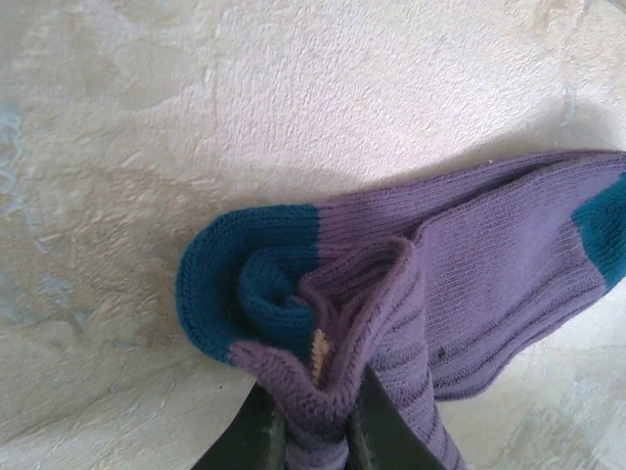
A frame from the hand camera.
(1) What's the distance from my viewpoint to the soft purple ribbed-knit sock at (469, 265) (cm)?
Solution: 12.1 cm.
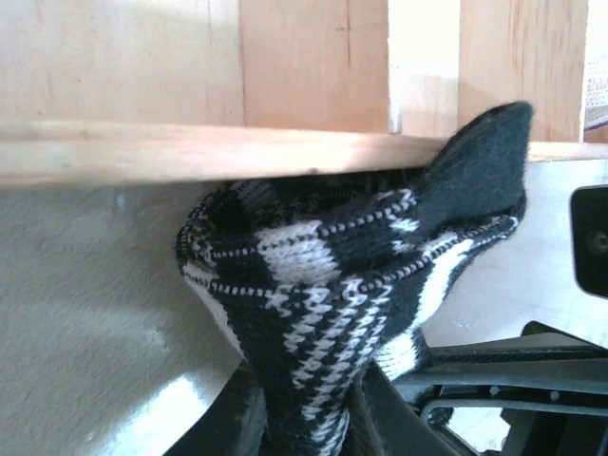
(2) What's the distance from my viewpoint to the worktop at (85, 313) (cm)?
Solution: 8.2 cm.
